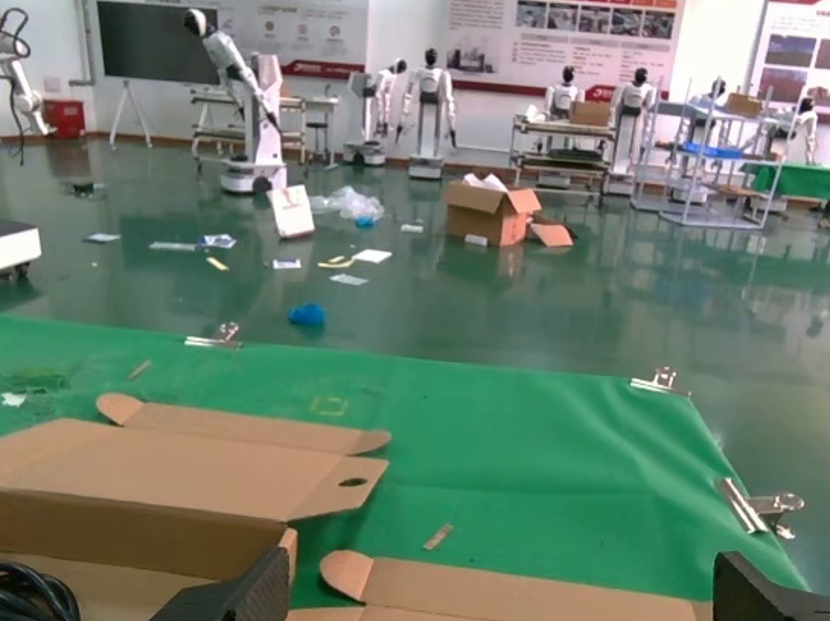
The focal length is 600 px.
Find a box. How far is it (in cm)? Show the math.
Location: (485, 213)
Opposite edges: (448, 210), (528, 219)
Apparent size = sqrt((528 - 448)**2 + (219 - 210)**2) = 81 px
Real size ~ 60.7 cm
Distance from the camera = focal length * real size / apparent size = 600 * 60.7 / 81 = 449.6 cm
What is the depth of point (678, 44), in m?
6.13
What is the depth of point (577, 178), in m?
6.41
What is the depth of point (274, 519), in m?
0.40
